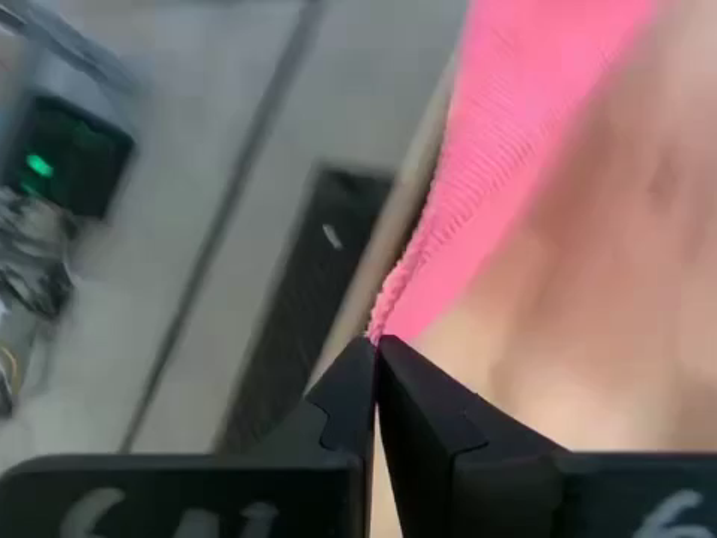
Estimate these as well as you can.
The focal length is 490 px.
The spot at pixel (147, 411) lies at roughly 73.9 inches from the camera.
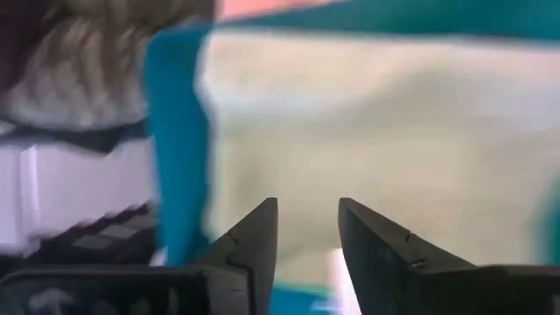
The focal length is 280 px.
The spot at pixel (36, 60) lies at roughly 12.7 inches from the camera.
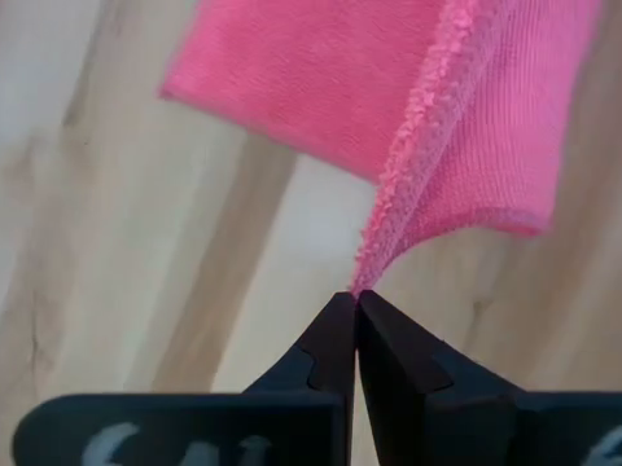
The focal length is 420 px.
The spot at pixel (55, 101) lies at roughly 8.9 inches from the camera.
